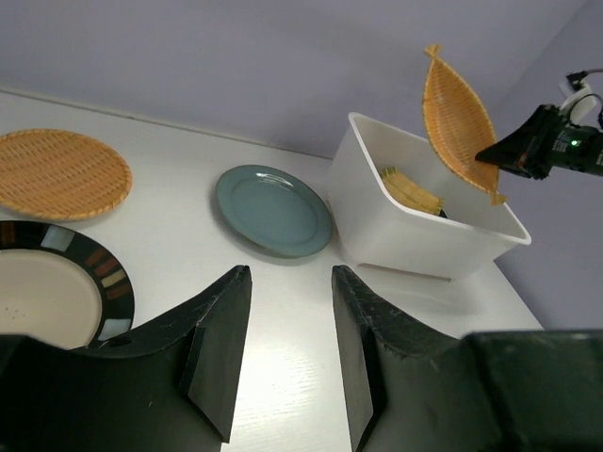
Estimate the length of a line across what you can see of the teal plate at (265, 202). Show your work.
True size ≈ 21.5 cm
Edge pixels: (220, 179), (329, 240)
Size in pixels = √((329 − 220)² + (240 − 179)²) = 125 px
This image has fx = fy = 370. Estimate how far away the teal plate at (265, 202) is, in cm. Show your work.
Depth = focal length × true size ÷ size in pixels = 370 × 21.5 ÷ 125 = 63.6 cm
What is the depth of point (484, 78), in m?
0.876
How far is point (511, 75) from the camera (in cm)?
89.1
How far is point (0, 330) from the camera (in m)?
0.348
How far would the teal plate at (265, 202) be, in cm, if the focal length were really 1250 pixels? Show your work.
Depth = focal length × true size ÷ size in pixels = 1250 × 21.5 ÷ 125 = 215.0 cm
